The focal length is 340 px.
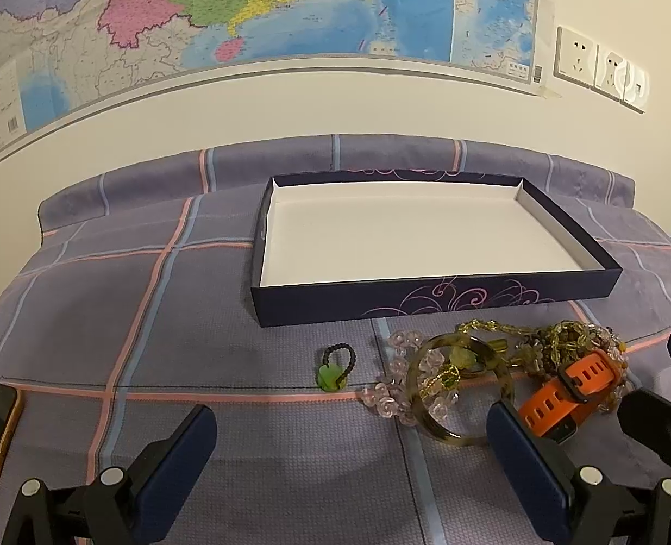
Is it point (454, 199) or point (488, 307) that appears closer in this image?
point (488, 307)

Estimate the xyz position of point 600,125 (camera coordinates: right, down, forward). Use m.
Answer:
(0.454, -0.280, 0.405)

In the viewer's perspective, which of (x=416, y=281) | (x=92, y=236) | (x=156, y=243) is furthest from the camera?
(x=92, y=236)

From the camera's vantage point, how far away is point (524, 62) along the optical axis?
1.168 ft

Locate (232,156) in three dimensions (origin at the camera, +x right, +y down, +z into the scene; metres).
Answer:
(-0.134, -0.153, 0.401)

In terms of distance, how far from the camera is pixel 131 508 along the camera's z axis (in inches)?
2.00

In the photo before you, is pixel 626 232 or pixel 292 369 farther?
pixel 626 232

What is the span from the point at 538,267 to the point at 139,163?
502 millimetres

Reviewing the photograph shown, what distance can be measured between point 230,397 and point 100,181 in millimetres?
420

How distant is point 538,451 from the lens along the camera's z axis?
0.068 m

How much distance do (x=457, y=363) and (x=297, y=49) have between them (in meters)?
0.392

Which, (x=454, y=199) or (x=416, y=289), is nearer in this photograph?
(x=416, y=289)

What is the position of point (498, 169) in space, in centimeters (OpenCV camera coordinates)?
(23.6, -15.8, 43.4)

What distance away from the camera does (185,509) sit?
0.369ft

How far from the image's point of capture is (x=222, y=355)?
18.8 centimetres

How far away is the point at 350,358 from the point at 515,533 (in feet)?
0.434

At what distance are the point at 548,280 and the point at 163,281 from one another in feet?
0.971

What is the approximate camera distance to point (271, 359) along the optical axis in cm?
18.6

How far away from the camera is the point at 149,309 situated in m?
0.221

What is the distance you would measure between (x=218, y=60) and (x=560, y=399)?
466mm

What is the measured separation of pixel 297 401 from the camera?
0.164m

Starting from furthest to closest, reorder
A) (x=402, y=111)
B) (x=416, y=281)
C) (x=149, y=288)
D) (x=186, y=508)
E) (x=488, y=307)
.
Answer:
1. (x=402, y=111)
2. (x=149, y=288)
3. (x=488, y=307)
4. (x=416, y=281)
5. (x=186, y=508)

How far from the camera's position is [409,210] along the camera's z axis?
330mm
